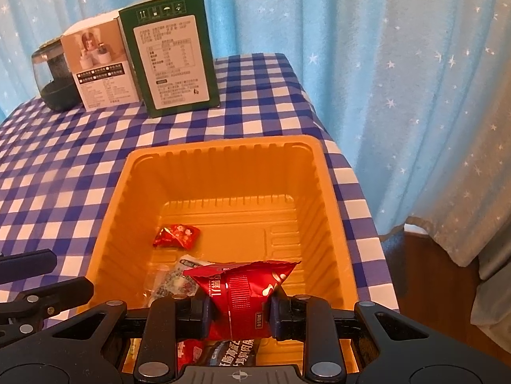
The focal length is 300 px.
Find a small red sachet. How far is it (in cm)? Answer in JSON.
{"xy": [176, 235], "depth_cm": 29.8}
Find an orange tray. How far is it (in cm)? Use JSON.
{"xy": [331, 217], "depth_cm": 23.8}
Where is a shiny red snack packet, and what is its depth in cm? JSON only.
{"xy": [244, 295], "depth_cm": 11.3}
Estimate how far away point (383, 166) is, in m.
0.834
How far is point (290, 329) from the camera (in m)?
0.095
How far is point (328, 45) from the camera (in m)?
0.651
